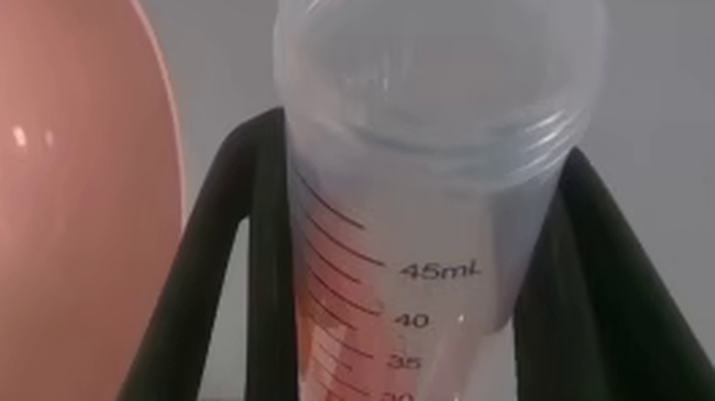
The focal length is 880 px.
measured depth of the spot at pixel (266, 163) ... 11 cm
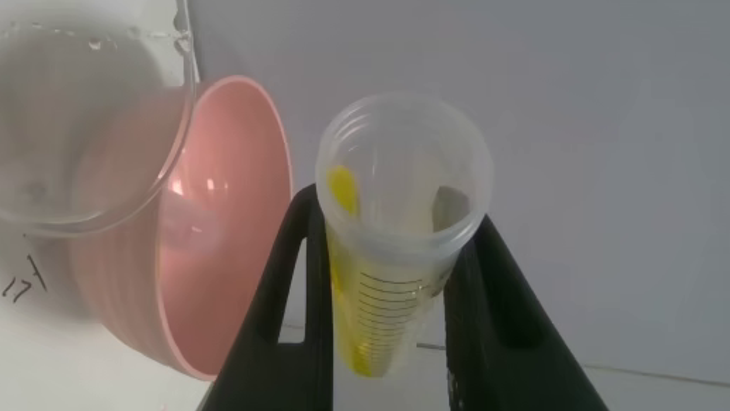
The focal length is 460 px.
measured depth of the spot at pixel (45, 150) ... 19 cm
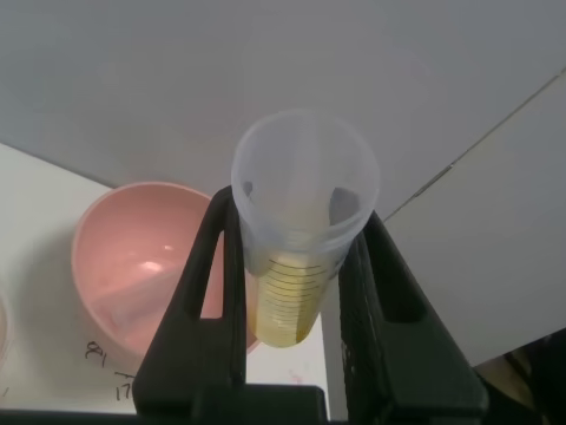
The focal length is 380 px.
measured depth of the spot at pixel (30, 203) ... 30 cm
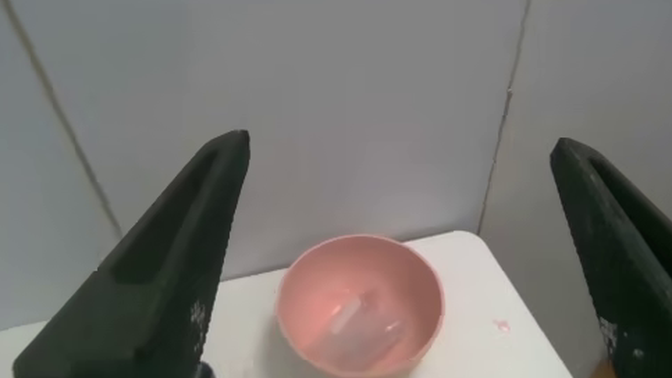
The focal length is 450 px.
measured depth of the spot at pixel (626, 209) ... 9 cm
